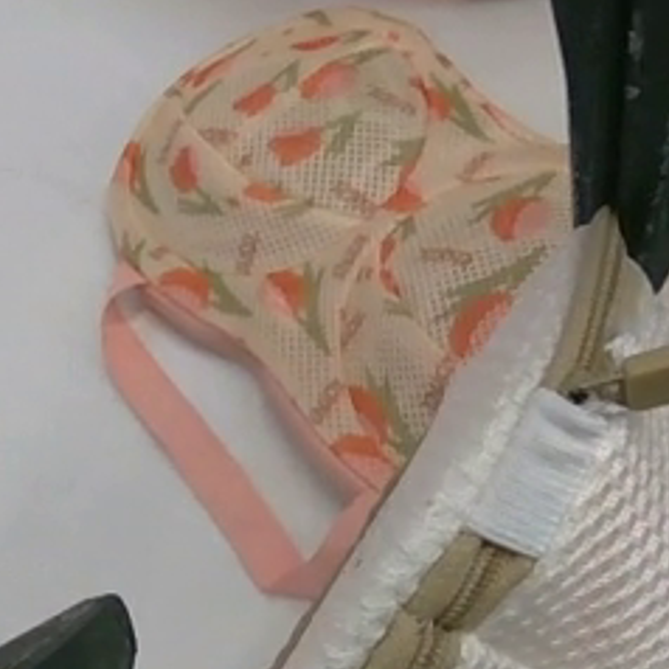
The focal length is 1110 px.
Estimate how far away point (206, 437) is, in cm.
45.7
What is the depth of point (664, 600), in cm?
18.7
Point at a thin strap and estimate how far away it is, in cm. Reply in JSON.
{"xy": [192, 445], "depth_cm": 45.6}
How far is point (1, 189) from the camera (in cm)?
53.3
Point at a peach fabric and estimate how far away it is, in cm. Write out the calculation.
Position in the image: (330, 212)
Edge pixels: (167, 449), (440, 54)
Apparent span = √((440 − 167)² + (449 − 54)²) = 480 px
Real span ≈ 21.6 cm
Depth = focal length × real span ÷ apparent span = 1110 × 21.6 ÷ 480 = 50.0 cm
